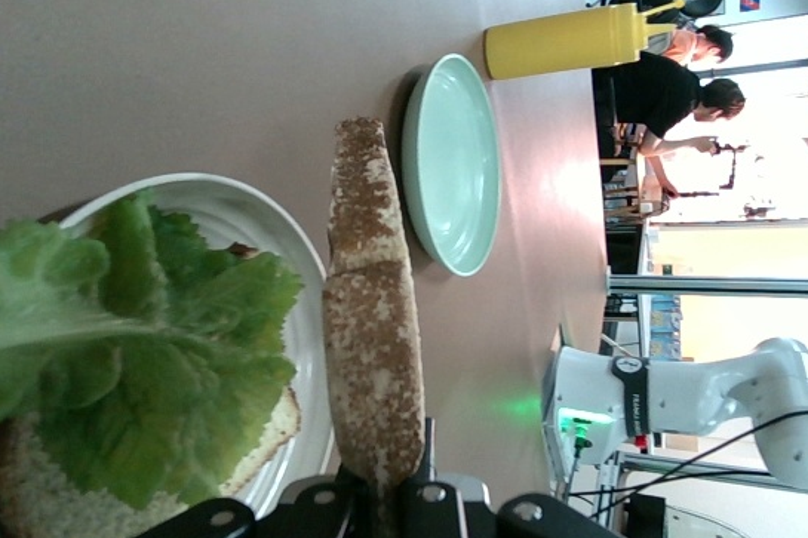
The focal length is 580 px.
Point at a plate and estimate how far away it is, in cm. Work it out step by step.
Position in the image: (449, 135)
Edges: (451, 54), (451, 270)
Apparent size = 270 - 54 = 216 px
Actual size ≈ 19.7 cm
Distance from the camera = focal length · actual size / apparent size = 580 · 19.7 / 216 = 52.9 cm
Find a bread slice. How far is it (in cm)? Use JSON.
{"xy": [55, 525], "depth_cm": 19.5}
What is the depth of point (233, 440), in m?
0.216
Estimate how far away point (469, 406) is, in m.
0.604
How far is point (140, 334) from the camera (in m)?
0.200
